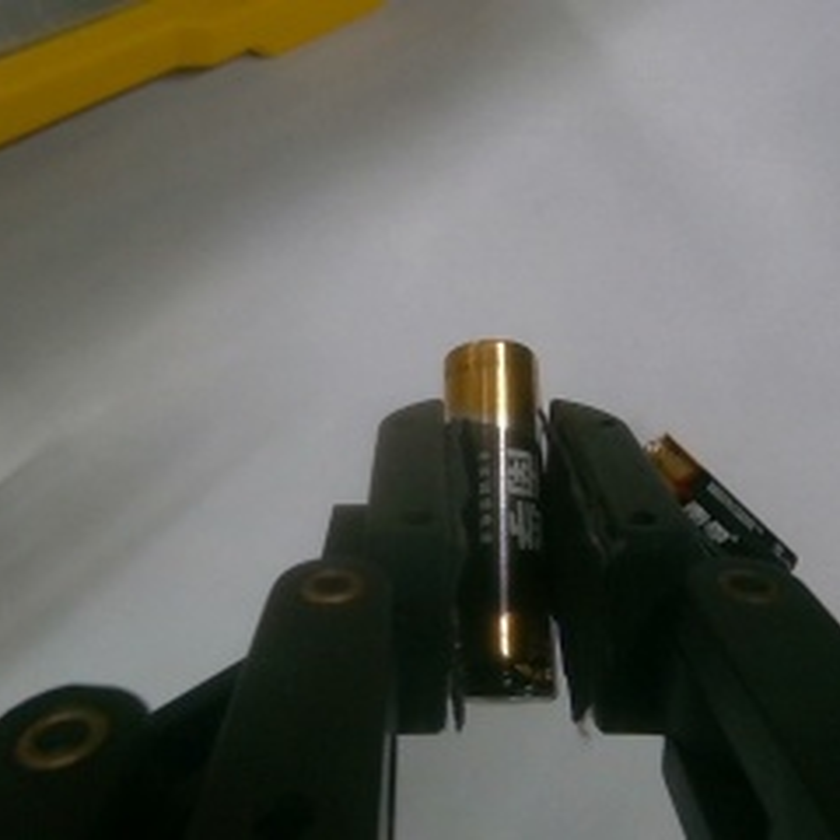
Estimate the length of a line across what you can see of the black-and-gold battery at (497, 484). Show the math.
Real span ≈ 4.2 cm
Endpoints: (490, 340), (509, 697)
Apparent span = √((509 − 490)² + (697 − 340)²) = 358 px
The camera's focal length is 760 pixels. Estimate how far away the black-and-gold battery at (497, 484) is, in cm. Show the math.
Depth = focal length × real span / apparent span = 760 × 4.2 / 358 = 8.9 cm
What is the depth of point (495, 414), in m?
0.09
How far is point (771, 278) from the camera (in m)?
0.27
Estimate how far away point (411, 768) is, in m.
0.17
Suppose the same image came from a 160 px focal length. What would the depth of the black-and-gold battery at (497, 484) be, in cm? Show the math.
Depth = focal length × real span / apparent span = 160 × 4.2 / 358 = 1.9 cm
